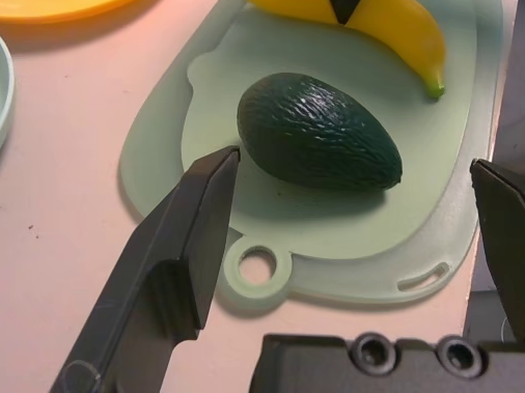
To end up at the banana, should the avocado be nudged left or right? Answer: Right
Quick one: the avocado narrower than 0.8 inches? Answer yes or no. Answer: No
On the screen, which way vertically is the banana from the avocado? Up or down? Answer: Up
